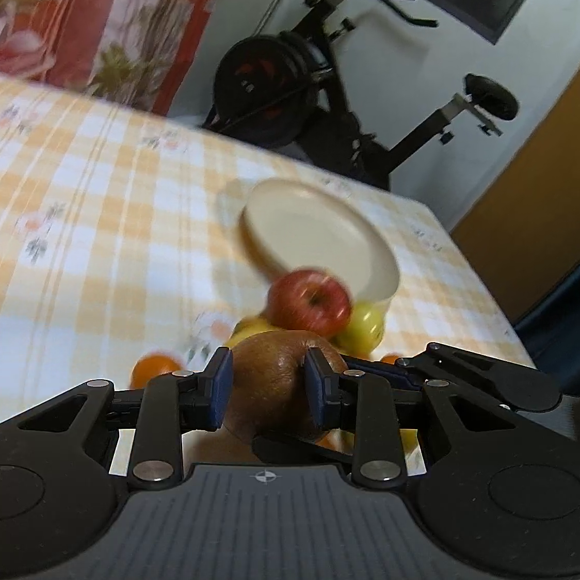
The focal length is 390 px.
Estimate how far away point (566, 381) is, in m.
0.599
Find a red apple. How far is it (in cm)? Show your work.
Position in the image: (308, 301)
Opposite edges: (269, 291), (351, 312)
Size in the image = √((351 - 269)² + (312 - 291)²) = 85 px
Actual size ≈ 6.8 cm
Depth = focal length × actual size / size in the image = 390 × 6.8 / 85 = 31.2 cm
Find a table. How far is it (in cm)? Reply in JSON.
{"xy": [17, 206], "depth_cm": 28.1}
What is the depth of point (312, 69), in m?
1.256
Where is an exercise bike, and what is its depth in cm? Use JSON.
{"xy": [326, 97], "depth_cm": 131.5}
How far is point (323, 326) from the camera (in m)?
0.288
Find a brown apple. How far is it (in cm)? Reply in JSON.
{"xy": [270, 381], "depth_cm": 15.3}
